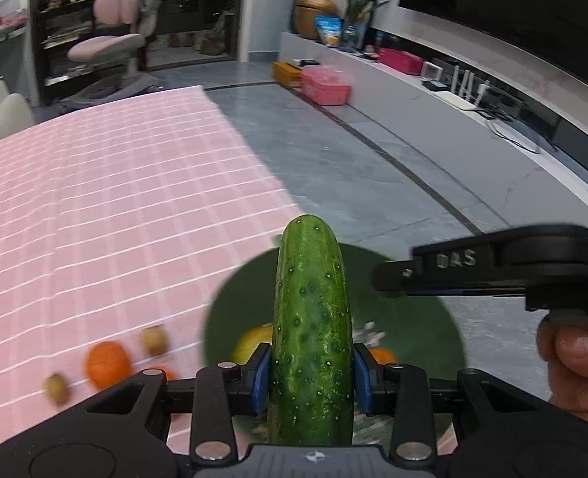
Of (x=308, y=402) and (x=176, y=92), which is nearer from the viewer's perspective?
(x=308, y=402)

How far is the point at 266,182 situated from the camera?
505 mm

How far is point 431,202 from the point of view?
1.270 m

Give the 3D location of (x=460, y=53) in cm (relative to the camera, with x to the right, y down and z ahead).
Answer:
(83.2, -98.2, 142.8)

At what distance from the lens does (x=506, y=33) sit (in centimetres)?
106.8

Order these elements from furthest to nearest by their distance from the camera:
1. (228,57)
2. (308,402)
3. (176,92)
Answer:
(228,57)
(176,92)
(308,402)

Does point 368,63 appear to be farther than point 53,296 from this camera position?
Yes

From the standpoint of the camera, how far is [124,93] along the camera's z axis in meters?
1.742

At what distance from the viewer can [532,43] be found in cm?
97.6

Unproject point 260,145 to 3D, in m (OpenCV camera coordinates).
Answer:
(-0.152, -0.411, 1.468)

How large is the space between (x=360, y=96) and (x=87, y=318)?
1904 millimetres

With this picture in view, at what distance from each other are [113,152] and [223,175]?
23.4 cm

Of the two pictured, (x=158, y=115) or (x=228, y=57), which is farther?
(x=228, y=57)

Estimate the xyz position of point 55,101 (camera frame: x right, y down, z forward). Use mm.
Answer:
(-1720, -1026, 1868)

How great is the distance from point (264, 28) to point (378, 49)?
43.58 inches

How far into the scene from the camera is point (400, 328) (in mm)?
295

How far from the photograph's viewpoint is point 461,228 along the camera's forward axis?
3.820ft

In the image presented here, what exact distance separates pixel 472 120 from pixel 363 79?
2.486ft

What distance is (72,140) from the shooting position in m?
0.589

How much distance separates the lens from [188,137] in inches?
23.74

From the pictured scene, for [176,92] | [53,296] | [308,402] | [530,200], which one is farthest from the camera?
[530,200]

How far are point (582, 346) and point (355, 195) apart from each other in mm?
1177

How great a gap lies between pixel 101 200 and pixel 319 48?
6.787ft
